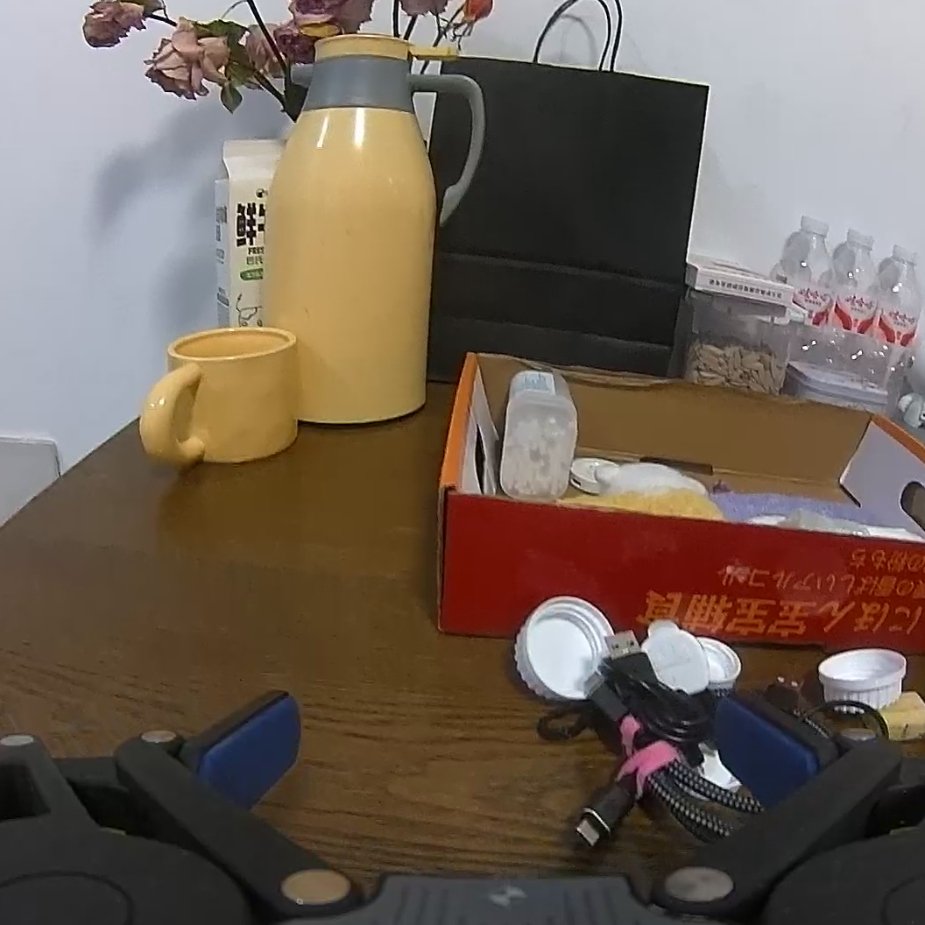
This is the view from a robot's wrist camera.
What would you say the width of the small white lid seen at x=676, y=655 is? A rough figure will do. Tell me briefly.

The small white lid seen at x=676, y=655: about 0.02 m.

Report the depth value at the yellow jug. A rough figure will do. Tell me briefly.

The yellow jug sits about 0.42 m away.

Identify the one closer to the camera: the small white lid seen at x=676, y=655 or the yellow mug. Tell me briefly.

The small white lid, I think.

